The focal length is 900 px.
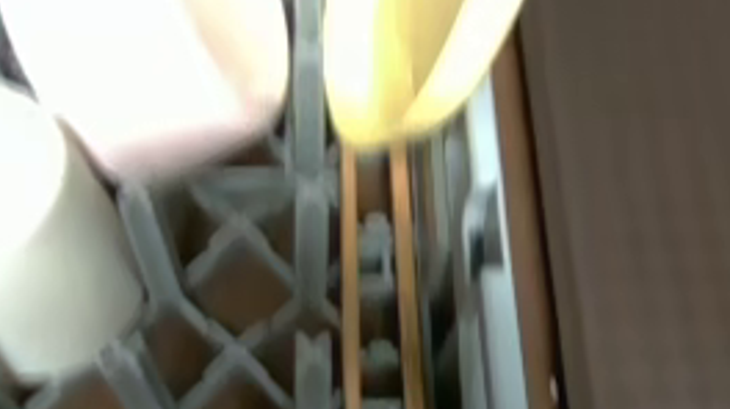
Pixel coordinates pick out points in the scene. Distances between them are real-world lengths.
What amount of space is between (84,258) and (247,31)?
9.8cm

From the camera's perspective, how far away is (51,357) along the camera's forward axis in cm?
31.9

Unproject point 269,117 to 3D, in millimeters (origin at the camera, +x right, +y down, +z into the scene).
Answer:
(-34, -31, 334)

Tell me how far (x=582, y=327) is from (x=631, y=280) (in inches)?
1.28

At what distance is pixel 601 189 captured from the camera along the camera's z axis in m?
0.401

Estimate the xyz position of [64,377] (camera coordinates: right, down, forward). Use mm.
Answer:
(-111, 64, 335)

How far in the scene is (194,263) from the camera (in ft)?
1.191

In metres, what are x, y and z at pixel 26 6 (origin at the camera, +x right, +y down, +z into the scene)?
(-0.100, -0.058, 0.283)

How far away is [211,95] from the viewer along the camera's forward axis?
0.988ft

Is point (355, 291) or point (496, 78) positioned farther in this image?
point (496, 78)

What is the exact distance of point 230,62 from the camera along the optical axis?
310 millimetres

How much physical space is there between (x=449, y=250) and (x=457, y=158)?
3.2cm

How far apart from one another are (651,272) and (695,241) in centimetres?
2.7

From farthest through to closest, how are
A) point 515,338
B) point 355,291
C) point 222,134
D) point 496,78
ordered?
point 496,78 → point 355,291 → point 222,134 → point 515,338

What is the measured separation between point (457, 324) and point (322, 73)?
10.0 centimetres

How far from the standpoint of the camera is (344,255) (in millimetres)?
359

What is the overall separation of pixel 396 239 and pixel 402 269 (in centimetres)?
1.5

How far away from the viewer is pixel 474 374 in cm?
28.4

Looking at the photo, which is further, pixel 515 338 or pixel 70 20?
pixel 70 20

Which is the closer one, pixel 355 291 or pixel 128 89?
pixel 128 89

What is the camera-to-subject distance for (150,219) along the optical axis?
11.46 inches

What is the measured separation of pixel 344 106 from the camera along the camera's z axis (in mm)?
304

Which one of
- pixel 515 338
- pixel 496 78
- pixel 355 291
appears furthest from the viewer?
pixel 496 78
